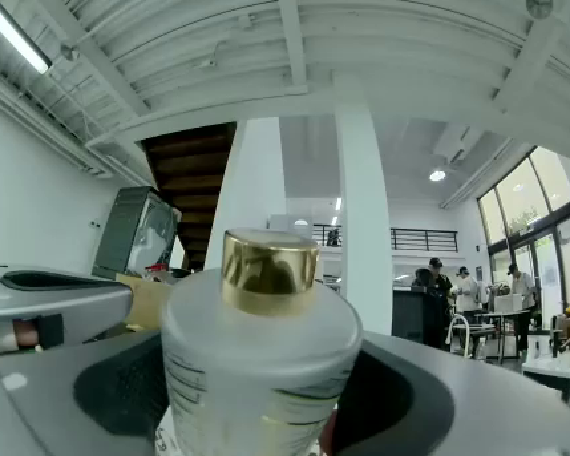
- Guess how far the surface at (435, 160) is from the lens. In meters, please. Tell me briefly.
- Close to 4.50 meters.
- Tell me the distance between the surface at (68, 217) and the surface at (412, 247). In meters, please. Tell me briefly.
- Roughly 8.04 meters.
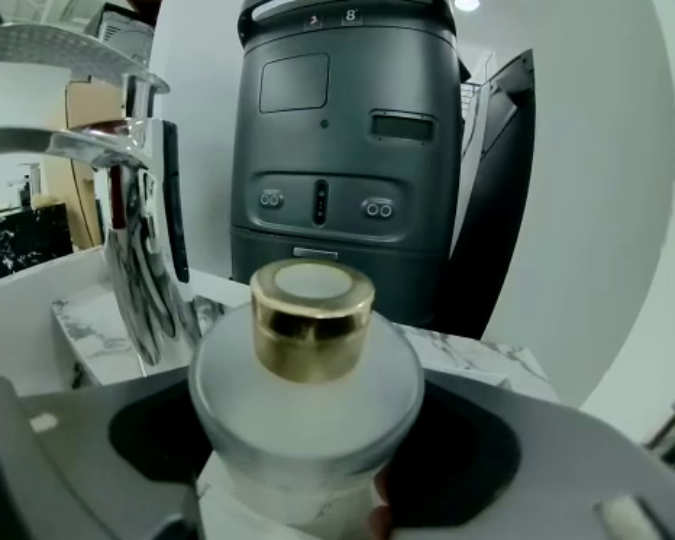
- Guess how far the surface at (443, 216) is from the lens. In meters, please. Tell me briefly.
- Close to 0.43 meters.
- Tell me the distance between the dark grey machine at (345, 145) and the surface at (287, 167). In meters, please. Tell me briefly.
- Roughly 0.13 meters.
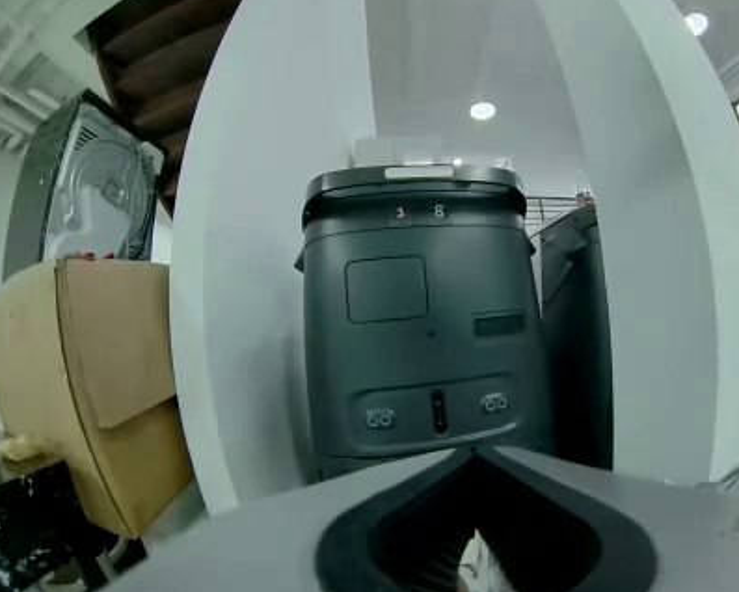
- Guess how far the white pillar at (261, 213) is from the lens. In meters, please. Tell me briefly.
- Close to 0.75 meters.
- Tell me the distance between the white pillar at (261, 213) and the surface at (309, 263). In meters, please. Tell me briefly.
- Roughly 0.24 meters.
